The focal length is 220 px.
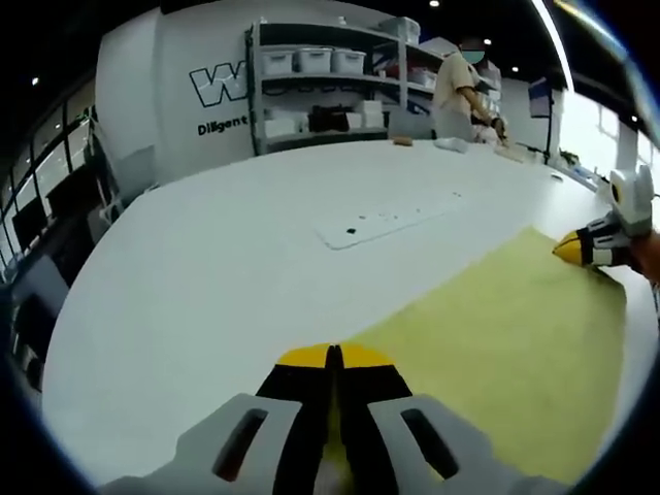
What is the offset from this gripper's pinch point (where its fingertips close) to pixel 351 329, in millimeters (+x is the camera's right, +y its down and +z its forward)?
(14, 5, 16)

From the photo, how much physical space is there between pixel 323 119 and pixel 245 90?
3.035ft

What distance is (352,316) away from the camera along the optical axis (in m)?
0.150

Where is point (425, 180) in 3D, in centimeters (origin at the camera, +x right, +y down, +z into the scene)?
(17.7, -12.9, 38.9)

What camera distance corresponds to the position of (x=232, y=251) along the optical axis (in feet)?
0.731

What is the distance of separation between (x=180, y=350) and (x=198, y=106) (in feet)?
7.727

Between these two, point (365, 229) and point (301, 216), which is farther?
point (301, 216)

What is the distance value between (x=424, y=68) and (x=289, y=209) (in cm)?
335.8

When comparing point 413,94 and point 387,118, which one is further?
point 413,94

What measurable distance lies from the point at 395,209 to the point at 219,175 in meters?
0.487

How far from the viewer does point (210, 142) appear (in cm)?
177.1

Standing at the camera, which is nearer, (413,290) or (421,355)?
(421,355)

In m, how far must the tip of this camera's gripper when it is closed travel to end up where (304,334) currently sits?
0.024

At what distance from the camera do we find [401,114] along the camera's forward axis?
1871 mm

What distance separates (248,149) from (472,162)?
2102 mm

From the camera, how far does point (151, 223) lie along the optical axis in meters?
0.311

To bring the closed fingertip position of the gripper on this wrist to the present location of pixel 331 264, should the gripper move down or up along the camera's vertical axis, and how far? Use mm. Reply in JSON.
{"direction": "up", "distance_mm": 35}

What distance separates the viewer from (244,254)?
0.216 meters

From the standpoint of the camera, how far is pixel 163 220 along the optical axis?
31.5cm

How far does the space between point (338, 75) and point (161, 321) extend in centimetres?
201.5

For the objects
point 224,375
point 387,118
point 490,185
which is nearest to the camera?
point 224,375

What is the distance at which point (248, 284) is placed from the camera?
7.09 inches

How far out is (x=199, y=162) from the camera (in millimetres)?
1803

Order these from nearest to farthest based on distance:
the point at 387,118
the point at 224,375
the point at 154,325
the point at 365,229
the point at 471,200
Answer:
the point at 224,375 → the point at 154,325 → the point at 365,229 → the point at 471,200 → the point at 387,118

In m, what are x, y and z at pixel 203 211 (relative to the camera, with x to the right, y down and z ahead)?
(-0.222, -0.059, 0.321)

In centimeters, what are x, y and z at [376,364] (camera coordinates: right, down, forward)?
(1.9, 5.2, 8.6)

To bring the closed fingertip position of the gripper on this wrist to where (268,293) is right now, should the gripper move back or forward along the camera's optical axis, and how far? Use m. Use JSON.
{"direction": "forward", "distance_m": 0.046}
